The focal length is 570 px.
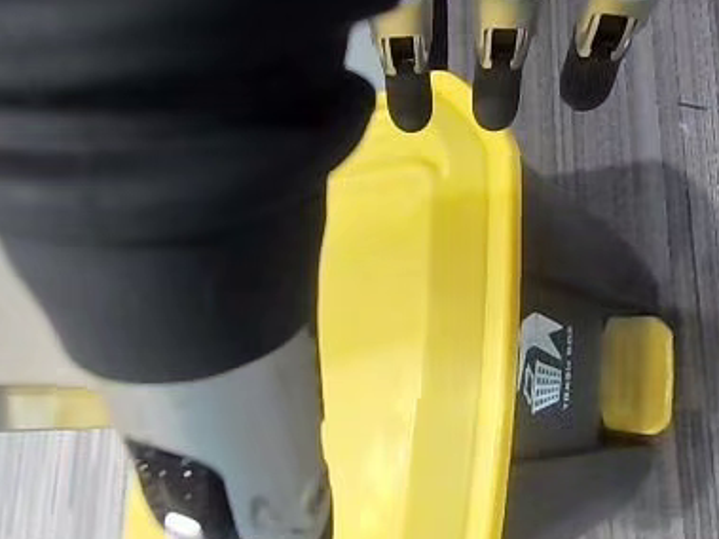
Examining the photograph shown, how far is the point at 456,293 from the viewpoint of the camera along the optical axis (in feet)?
0.98

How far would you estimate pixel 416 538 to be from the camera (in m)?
0.28

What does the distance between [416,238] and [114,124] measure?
27.7 cm

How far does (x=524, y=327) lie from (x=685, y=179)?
387 millimetres

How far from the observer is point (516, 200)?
30.5cm

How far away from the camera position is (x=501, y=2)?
0.13m

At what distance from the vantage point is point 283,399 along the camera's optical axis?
0.07 metres

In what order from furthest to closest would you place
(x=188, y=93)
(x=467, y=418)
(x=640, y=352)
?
(x=640, y=352), (x=467, y=418), (x=188, y=93)

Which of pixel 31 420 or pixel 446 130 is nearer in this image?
pixel 446 130

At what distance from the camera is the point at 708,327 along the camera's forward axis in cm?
57.6

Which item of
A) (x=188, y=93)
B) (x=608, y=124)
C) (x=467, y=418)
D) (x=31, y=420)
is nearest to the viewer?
(x=188, y=93)

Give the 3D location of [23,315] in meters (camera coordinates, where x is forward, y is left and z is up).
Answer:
(0.465, 0.256, -0.035)

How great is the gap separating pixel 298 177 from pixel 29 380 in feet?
1.58

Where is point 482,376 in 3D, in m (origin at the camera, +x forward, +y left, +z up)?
(0.287, -0.062, -0.054)

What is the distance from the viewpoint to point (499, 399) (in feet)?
0.92

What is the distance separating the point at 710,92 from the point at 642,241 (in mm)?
181

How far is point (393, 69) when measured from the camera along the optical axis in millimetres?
144

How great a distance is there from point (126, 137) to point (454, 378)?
0.854 ft

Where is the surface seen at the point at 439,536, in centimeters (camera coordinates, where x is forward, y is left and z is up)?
(28.0, -3.9, -13.0)

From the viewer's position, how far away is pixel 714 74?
615mm

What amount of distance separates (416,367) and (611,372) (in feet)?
1.21

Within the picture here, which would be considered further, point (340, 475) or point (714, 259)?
point (714, 259)
